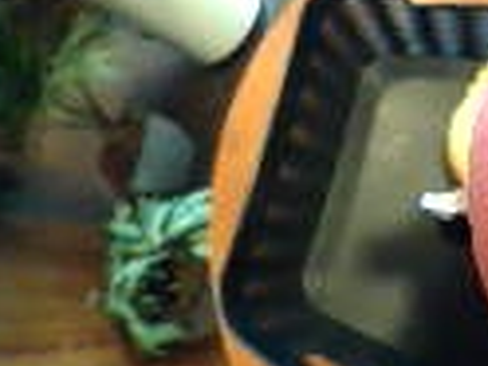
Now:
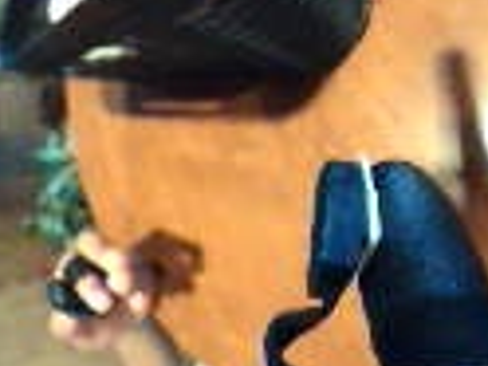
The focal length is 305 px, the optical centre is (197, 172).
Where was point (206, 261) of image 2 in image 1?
out of view
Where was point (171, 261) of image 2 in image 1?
out of view
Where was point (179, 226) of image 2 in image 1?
out of view
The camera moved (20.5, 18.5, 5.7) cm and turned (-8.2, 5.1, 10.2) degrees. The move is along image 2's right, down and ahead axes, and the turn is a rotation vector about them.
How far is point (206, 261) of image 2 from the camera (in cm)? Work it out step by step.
In image 1: out of view, so can't triangulate
Estimated depth ≈ 23.6 cm
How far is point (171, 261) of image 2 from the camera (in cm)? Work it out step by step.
In image 1: out of view, so can't triangulate
Estimated depth ≈ 26.5 cm
